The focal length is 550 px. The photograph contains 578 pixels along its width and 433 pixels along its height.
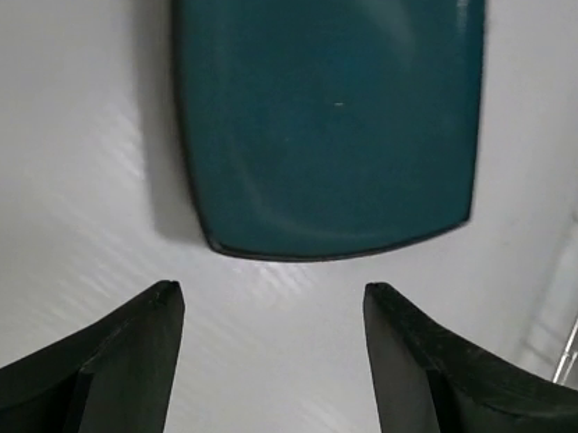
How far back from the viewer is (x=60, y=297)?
0.21m

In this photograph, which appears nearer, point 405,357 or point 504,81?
point 405,357

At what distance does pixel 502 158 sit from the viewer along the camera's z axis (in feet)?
1.21

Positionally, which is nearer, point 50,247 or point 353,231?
point 50,247

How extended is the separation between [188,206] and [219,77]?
58 millimetres

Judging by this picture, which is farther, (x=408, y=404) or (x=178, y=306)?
(x=178, y=306)

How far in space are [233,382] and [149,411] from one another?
152 millimetres

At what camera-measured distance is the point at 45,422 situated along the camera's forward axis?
0.226 feet

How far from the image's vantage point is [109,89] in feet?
0.71

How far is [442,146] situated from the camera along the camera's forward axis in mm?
303

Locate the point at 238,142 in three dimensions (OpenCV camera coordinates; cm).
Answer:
(-2.1, -3.1, 23.2)

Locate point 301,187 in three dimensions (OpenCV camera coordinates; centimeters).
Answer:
(0.6, -1.3, 25.5)

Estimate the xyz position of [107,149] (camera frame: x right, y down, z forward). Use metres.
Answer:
(-0.072, -0.027, 0.218)

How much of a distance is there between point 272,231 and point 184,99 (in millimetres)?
70

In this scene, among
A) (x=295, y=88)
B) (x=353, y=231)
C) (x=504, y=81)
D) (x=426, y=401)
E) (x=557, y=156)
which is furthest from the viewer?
(x=557, y=156)

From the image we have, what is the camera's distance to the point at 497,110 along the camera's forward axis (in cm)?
36.0

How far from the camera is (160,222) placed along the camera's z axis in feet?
0.77

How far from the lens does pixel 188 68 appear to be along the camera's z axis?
0.21 m

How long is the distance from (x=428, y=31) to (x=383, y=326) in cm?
21.5

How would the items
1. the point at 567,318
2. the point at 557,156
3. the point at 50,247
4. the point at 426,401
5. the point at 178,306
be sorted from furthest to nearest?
1. the point at 567,318
2. the point at 557,156
3. the point at 50,247
4. the point at 178,306
5. the point at 426,401

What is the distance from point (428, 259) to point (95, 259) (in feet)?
0.66

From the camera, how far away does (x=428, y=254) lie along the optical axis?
33.5 cm

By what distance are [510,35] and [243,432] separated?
11.70 inches
